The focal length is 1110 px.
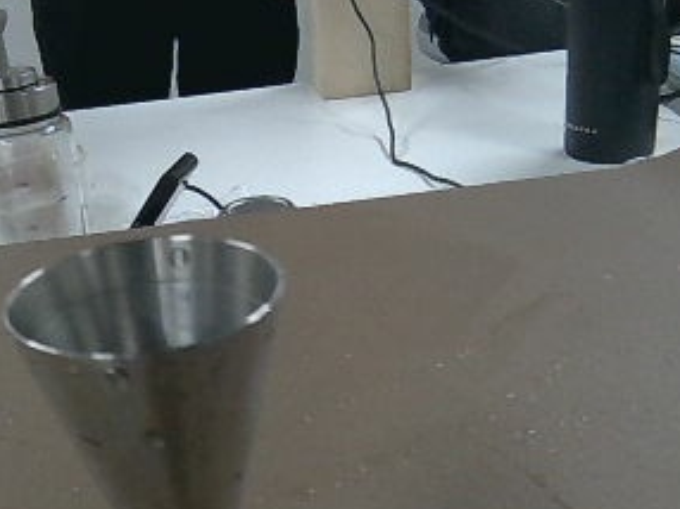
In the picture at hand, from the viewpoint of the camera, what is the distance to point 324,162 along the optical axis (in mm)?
962

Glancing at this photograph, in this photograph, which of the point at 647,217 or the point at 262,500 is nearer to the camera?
the point at 262,500

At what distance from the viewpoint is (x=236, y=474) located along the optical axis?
0.189 m

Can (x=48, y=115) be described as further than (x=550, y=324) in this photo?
Yes

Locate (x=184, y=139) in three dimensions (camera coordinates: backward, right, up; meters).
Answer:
(-1.058, -0.149, 0.110)

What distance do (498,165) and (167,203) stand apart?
0.291 meters

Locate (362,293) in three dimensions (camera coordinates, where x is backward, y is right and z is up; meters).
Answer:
(-0.455, 0.009, -0.016)

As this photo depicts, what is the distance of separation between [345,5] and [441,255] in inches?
26.53

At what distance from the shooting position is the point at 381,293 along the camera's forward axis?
0.454 m

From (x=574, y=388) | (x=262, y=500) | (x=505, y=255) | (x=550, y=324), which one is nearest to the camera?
(x=262, y=500)

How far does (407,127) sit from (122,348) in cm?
85.7

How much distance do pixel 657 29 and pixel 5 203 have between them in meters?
0.526

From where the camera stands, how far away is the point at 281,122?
108.7 cm

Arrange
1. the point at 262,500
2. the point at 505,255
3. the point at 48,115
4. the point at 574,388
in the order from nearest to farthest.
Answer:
the point at 262,500 < the point at 574,388 < the point at 505,255 < the point at 48,115

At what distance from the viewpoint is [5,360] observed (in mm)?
416

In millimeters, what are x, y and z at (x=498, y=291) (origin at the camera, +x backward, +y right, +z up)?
(-451, 62, -15)

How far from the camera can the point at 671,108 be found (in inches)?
40.68

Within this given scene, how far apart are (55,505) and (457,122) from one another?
0.772 metres

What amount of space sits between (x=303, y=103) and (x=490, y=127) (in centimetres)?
21.5

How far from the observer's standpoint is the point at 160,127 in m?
1.100

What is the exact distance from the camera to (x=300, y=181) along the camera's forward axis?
0.920 meters

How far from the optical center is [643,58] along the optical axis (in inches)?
34.50
